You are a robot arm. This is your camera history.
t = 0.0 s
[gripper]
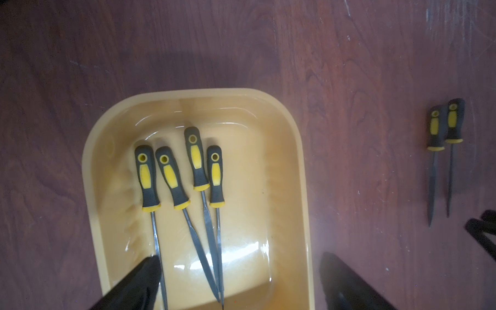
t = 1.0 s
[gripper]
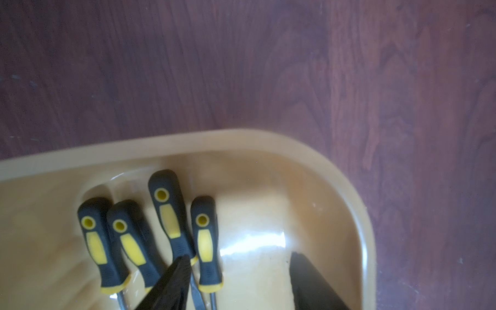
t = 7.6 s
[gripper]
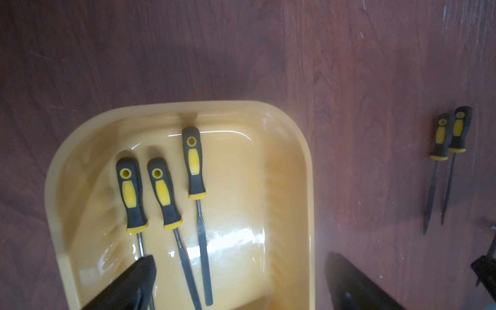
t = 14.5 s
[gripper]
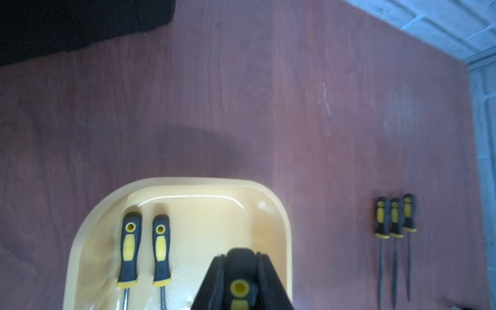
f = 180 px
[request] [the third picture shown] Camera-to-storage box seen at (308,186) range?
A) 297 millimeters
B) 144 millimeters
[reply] B
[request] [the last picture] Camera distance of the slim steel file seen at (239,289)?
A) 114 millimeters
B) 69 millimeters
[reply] B
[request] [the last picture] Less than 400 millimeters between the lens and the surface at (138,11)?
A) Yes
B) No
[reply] A
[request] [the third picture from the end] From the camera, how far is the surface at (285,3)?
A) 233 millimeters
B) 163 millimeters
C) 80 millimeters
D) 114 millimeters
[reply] D
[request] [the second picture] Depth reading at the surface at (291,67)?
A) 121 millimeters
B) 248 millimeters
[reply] A
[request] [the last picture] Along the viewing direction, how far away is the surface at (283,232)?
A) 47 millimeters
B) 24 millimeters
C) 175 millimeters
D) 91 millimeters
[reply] C
